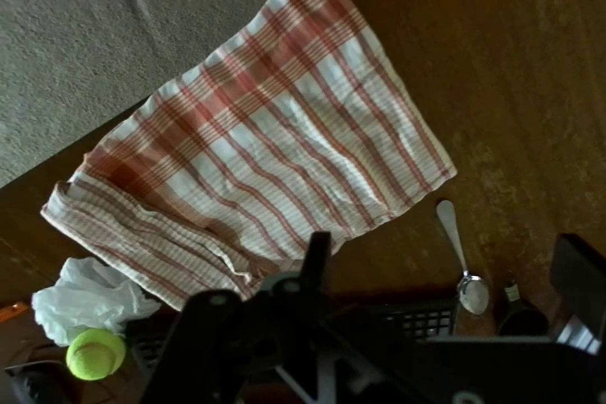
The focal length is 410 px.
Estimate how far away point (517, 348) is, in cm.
9.4
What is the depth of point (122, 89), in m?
1.107
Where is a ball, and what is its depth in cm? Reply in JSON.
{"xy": [95, 355], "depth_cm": 50.9}
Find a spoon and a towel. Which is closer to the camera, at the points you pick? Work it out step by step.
Spoon: at (472, 292), depth ≈ 60.4 cm
Towel: at (269, 152), depth ≈ 44.2 cm
Depths: 44.2 < 60.4
Closer: towel
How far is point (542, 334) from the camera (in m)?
0.617
